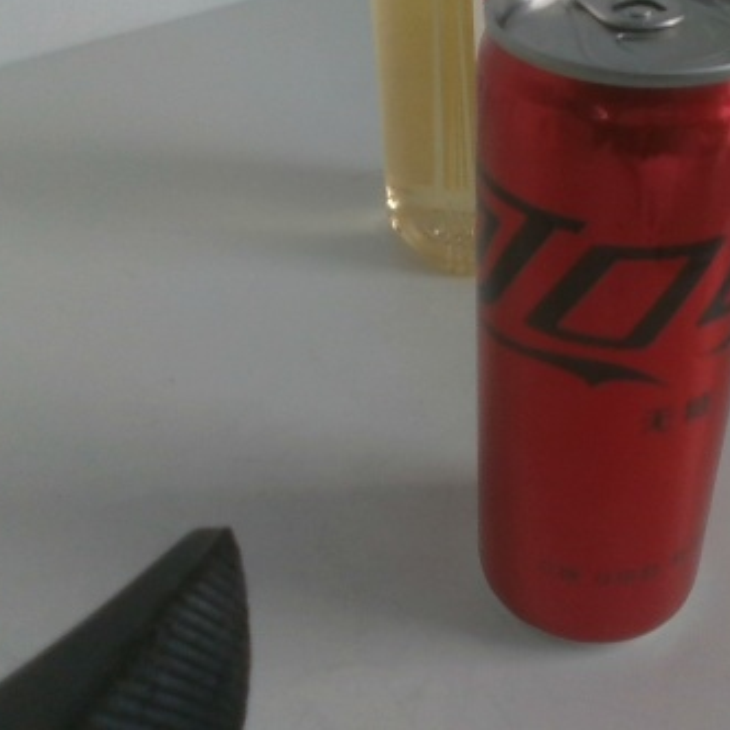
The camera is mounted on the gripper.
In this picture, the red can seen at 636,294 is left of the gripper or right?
right
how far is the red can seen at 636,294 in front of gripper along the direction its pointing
roughly 60 millimeters
